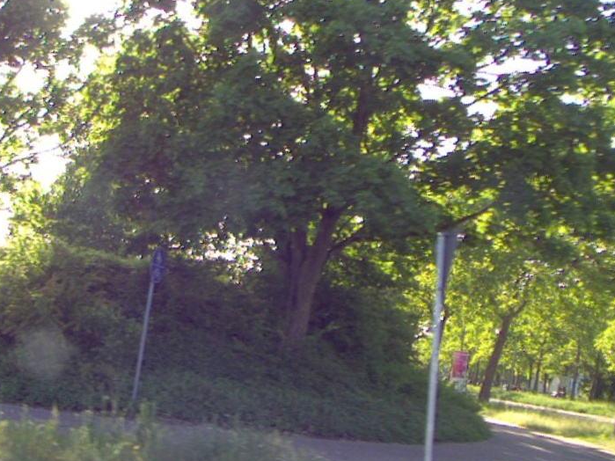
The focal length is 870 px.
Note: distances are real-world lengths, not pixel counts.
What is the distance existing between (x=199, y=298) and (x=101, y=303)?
3.29m

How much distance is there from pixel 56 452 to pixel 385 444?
8715 millimetres

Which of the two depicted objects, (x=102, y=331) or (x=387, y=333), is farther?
(x=387, y=333)

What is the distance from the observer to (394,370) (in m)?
21.8

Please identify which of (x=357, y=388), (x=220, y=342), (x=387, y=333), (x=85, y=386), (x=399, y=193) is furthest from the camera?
(x=387, y=333)

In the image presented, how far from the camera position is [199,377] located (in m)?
16.3

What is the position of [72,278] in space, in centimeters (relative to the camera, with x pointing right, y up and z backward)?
(-435, -81, -1574)

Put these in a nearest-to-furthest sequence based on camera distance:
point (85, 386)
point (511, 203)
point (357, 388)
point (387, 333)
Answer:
point (85, 386), point (511, 203), point (357, 388), point (387, 333)

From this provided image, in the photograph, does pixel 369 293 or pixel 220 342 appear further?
pixel 369 293

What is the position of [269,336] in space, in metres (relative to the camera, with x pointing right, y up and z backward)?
(-0.88, -2.36, -20.25)

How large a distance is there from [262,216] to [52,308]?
13.8ft

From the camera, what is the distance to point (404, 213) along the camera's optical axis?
44.1ft

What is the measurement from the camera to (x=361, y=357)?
69.7ft

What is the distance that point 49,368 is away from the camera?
15.2 meters

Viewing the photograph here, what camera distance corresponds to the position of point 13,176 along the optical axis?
17.0 metres

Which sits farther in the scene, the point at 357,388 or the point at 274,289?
the point at 274,289

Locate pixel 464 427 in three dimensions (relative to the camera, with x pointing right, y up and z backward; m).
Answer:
(3.39, -4.15, -19.54)

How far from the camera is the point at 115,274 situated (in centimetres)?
2009

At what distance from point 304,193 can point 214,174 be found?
1.47 m

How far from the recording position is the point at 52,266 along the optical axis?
1762 cm

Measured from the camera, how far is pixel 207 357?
17372 millimetres

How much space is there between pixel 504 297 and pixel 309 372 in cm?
2338

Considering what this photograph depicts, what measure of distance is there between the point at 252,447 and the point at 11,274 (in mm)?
7534
